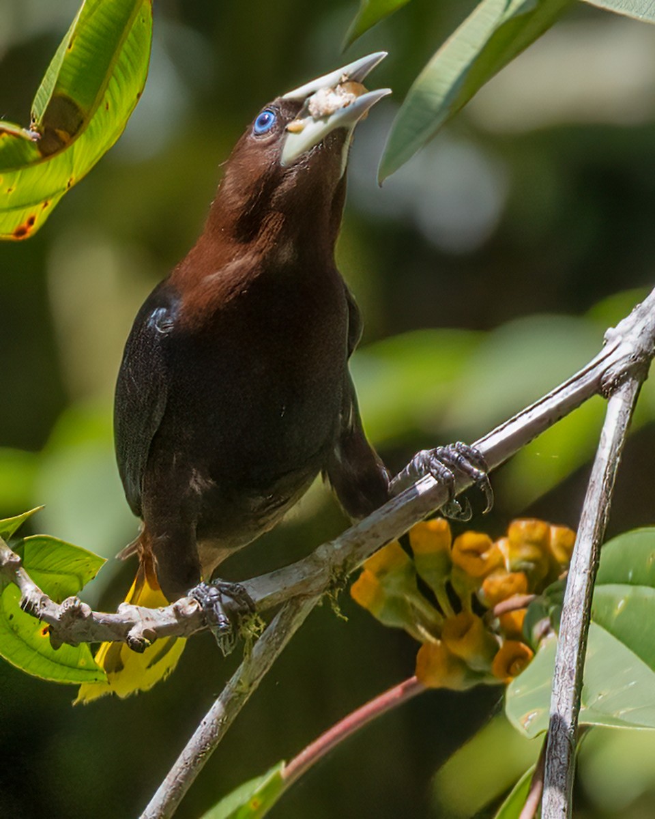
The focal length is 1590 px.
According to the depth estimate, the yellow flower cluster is 58.6 cm from the camera.
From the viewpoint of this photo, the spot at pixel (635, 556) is 56.1 cm away.
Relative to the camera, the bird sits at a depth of 58.2 cm.
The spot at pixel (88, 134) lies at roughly 50.2 cm from the camera.
